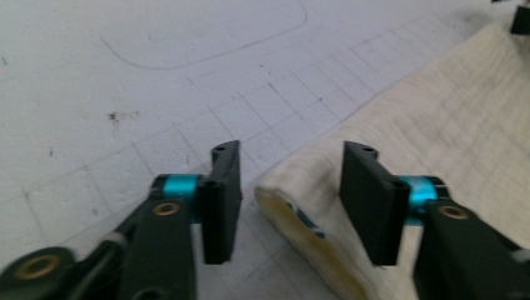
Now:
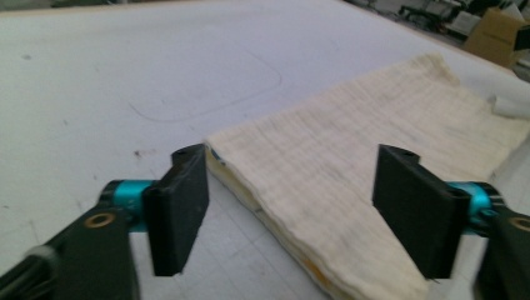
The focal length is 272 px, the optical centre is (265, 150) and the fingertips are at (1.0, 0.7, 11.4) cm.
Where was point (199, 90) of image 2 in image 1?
[199, 24]
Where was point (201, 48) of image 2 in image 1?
out of view
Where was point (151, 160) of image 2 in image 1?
[133, 128]
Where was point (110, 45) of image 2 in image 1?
out of view
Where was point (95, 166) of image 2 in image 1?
[51, 136]
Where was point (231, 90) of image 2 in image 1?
[243, 27]
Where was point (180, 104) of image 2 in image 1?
[174, 43]
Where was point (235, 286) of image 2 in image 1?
out of view
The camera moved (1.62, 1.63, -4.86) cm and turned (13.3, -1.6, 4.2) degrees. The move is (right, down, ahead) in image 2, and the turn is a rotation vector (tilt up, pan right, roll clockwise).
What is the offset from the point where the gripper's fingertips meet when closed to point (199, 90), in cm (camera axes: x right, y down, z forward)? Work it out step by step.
Same point in image 1: (199, 24)
Lens distortion: small
Without the rotation = (199, 24) rotated by (-13.3, 1.6, -4.2) degrees = (205, 99)
Disparity in y = 99 - 90 = 9 px, too small to triangulate
Depth ≈ 23.4 cm
Right of the camera = (x - centre x) · depth / focal length = (199 - 265) · 23.4 / 272 = -5.7 cm
Down from the camera = (y - centre y) · depth / focal length = (90 - 150) · 23.4 / 272 = -5.2 cm
Offset = (right, down, depth) - fingertips = (-5.7, -5.2, 23.4) - (1.0, 0.7, 11.4) = (-6.7, -5.9, 12.0) cm
Is that point where the fingertips would close? no
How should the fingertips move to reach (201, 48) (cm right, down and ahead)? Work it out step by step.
Same point in image 1: out of view, so can't triangulate
Depth ≈ 29.3 cm
Right of the camera = (x - centre x) · depth / focal length = (201 - 265) · 29.3 / 272 = -6.9 cm
Down from the camera = (y - centre y) · depth / focal length = (48 - 150) · 29.3 / 272 = -11.0 cm
Offset = (right, down, depth) - fingertips = (-6.9, -11.0, 29.3) - (1.0, 0.7, 11.4) = (-7.9, -11.7, 17.9) cm
Is that point where the fingertips would close? no
